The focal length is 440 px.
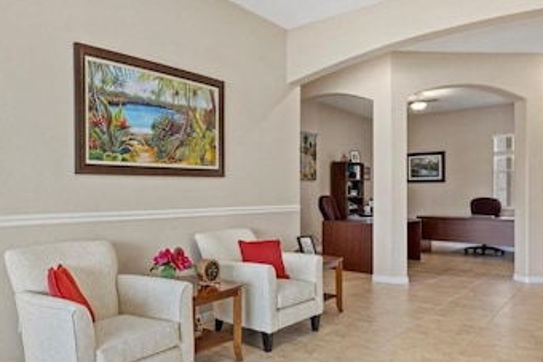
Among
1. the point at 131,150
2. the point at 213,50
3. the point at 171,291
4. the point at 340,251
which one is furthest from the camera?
the point at 340,251

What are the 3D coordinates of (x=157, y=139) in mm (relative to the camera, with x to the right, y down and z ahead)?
(-920, -326, 3398)

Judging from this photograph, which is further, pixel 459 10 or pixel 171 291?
pixel 459 10

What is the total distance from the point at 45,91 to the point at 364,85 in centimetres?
440

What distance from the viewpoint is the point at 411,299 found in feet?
16.4

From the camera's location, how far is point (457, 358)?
327 centimetres

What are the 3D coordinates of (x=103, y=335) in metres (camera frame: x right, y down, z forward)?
(-0.86, 0.79, 2.09)

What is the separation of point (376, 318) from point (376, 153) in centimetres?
236

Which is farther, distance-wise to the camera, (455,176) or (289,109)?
(455,176)

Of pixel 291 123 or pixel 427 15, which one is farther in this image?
pixel 291 123

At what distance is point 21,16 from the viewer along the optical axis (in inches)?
99.9

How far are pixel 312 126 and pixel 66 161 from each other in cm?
580

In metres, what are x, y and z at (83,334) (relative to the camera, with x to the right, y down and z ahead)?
(-0.86, 0.70, 1.86)

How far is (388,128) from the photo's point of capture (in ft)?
19.2

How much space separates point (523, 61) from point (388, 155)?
2042 mm

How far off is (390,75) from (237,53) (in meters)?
2.39

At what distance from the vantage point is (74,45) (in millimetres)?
2822

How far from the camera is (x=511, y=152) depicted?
29.8 feet

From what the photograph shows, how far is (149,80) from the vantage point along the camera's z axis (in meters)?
3.33

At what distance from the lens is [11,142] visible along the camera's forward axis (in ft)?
8.04

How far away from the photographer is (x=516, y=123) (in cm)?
639

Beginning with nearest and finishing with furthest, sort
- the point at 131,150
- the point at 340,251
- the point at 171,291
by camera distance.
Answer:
the point at 171,291
the point at 131,150
the point at 340,251

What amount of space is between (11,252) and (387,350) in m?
2.66
